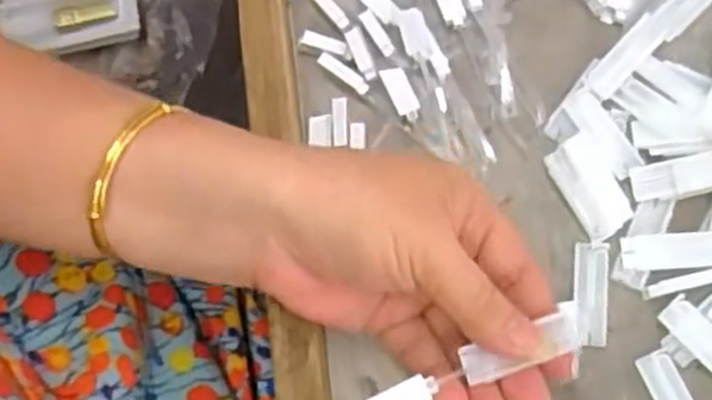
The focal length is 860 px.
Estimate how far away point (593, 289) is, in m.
0.349
